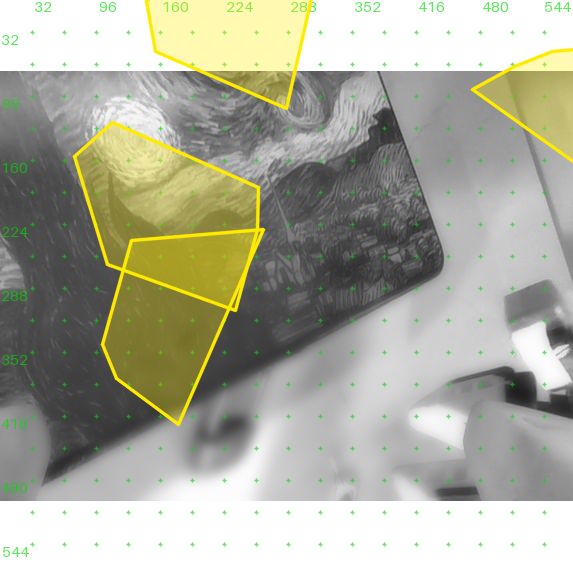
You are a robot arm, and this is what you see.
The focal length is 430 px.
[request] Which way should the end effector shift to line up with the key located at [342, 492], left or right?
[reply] right
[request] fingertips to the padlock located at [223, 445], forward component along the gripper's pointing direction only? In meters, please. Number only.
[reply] 0.080
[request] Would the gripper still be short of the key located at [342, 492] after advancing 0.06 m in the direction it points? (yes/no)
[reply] Yes
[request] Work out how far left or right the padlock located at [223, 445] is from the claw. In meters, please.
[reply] left by 0.014
